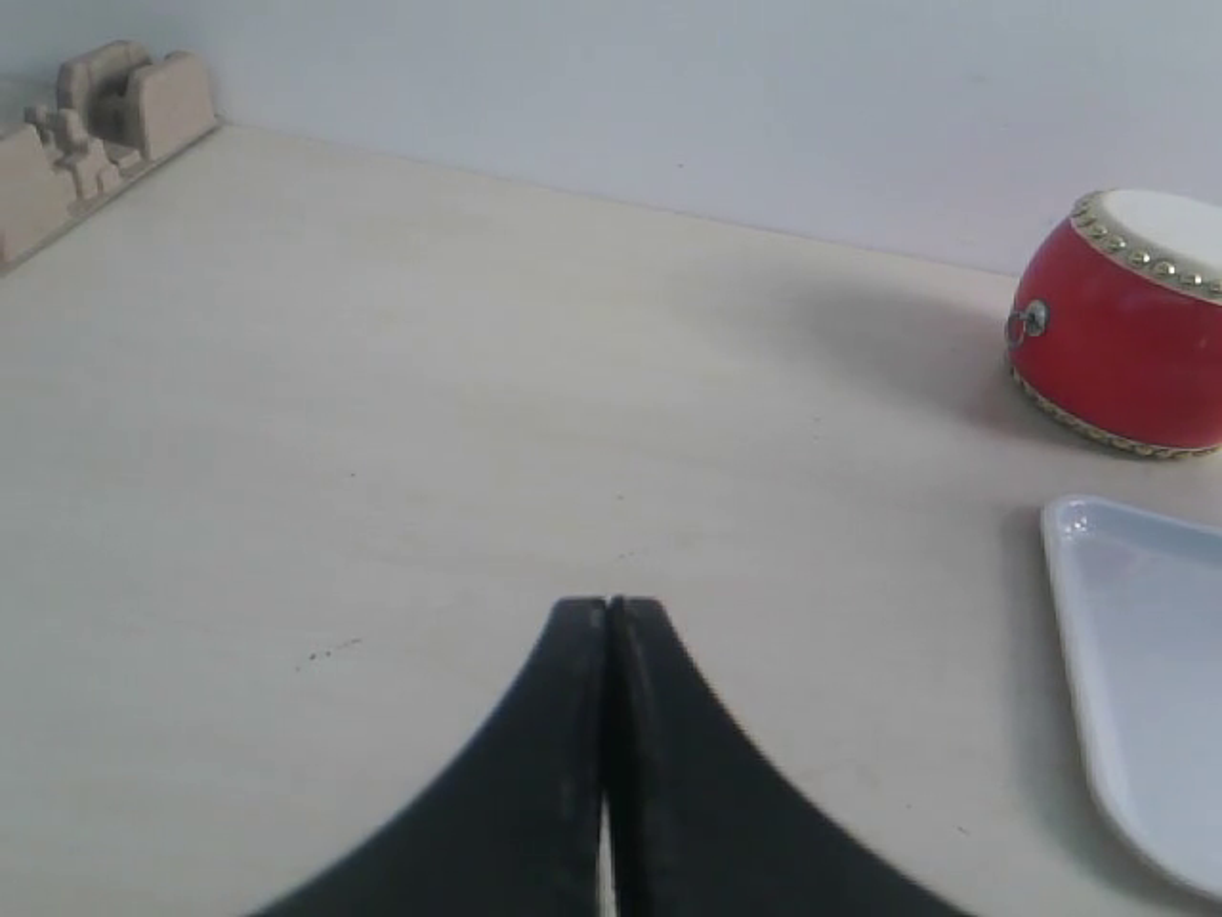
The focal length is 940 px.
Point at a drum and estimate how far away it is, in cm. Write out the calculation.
Location: (1114, 325)
Opposite edges: (1113, 191), (1113, 446)
Size in the image = 446 − 191 = 255 px
Real size ≈ 13.6 cm
Distance from the camera = focal length × real size ÷ size in the image = 940 × 13.6 ÷ 255 = 50.1 cm
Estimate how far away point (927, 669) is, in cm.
35.7
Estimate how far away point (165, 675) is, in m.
0.307
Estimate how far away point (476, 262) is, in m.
0.569
